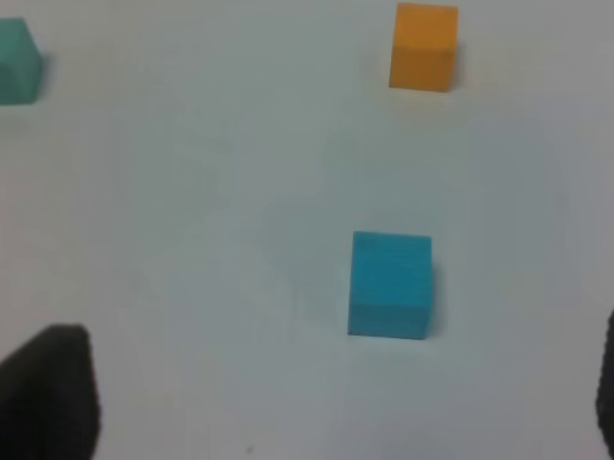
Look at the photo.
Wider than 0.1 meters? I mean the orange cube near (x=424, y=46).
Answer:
No.
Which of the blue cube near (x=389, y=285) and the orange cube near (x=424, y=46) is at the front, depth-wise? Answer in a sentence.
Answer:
The nearer one is the blue cube.
